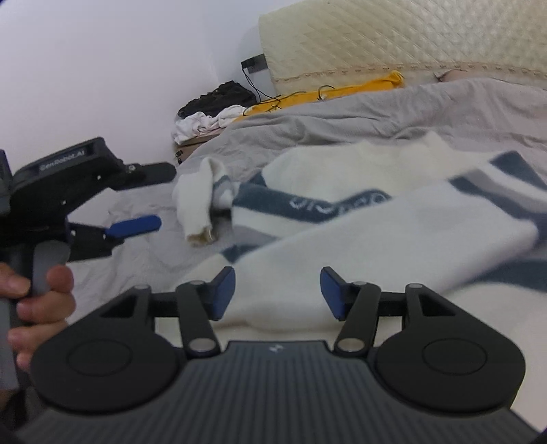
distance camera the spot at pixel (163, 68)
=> 109.6 cm
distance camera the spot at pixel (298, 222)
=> 30.9 cm
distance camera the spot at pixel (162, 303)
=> 8.1 cm
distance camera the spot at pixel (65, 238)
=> 15.1 cm
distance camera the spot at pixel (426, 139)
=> 39.9 cm
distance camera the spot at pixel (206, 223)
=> 39.3 cm
